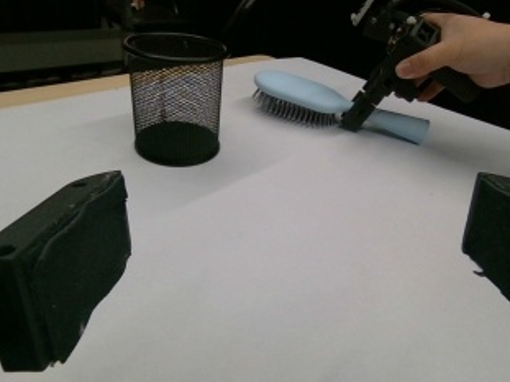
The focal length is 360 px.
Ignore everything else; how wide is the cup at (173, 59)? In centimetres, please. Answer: About 7.6 centimetres across.
